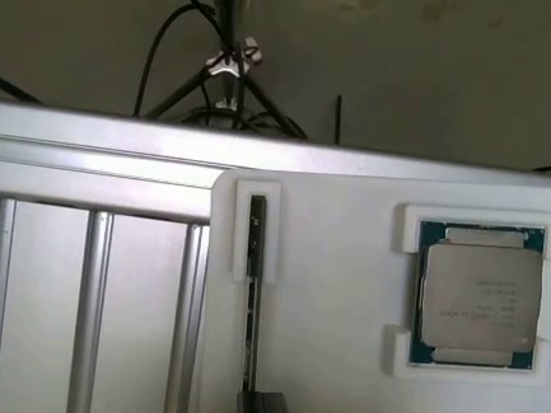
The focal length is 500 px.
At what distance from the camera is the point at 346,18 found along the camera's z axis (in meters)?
1.080

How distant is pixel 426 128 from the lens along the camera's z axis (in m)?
1.089

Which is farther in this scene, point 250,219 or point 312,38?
point 312,38

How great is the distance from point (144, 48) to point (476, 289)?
38.73 inches

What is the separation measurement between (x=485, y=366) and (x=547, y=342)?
24 millimetres

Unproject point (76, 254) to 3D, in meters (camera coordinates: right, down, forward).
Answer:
(-0.080, 0.019, 0.194)

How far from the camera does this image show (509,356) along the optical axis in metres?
0.189

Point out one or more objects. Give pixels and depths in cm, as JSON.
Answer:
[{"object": "processor chip", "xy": [481, 294], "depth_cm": 18.6}, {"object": "tripod stand", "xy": [227, 57], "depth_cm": 65.1}, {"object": "white holder", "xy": [328, 332], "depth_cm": 19.4}, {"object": "ram", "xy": [255, 294], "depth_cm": 17.8}]

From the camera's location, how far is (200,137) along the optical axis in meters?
0.198

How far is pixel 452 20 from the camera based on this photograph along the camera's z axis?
1.105m

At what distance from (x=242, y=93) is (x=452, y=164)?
0.507 meters

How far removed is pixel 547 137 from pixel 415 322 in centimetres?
108.3

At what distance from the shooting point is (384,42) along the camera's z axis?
1087mm

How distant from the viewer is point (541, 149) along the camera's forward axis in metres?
1.115

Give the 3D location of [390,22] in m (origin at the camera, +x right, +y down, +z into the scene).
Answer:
(0.238, -0.388, 1.090)

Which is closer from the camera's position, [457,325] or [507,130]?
[457,325]

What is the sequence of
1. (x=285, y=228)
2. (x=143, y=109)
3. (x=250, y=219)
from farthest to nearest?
(x=143, y=109) → (x=285, y=228) → (x=250, y=219)

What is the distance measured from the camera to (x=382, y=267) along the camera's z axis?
195 millimetres
